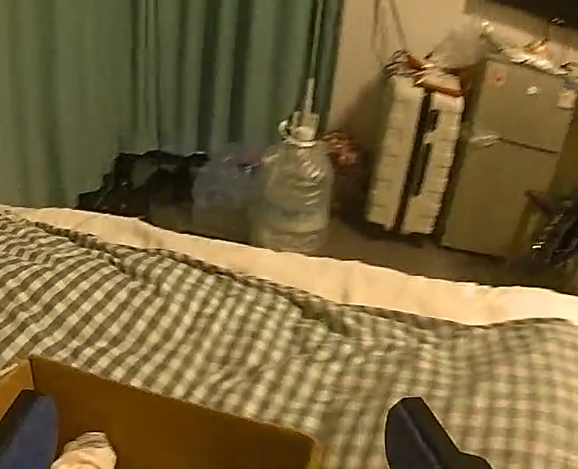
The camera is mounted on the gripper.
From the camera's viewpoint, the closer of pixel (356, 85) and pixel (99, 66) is pixel (99, 66).
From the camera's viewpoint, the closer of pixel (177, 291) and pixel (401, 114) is pixel (177, 291).
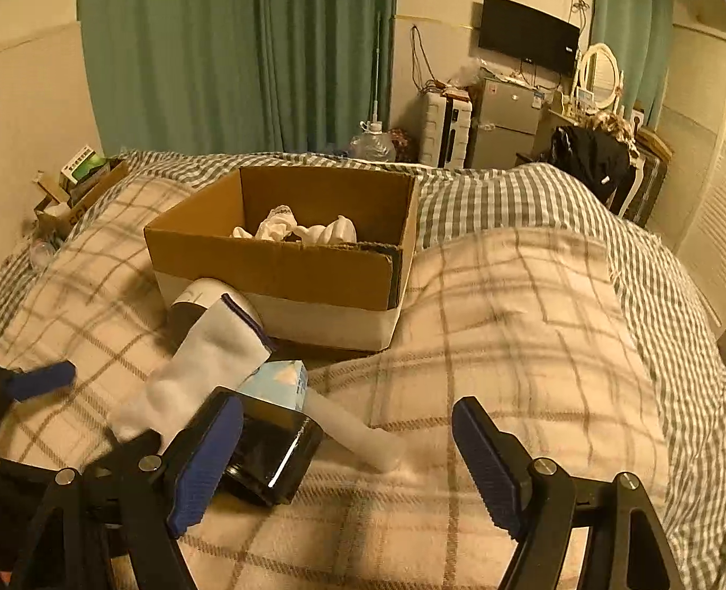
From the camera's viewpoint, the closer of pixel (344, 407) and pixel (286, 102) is pixel (344, 407).
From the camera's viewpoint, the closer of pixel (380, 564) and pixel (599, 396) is pixel (380, 564).
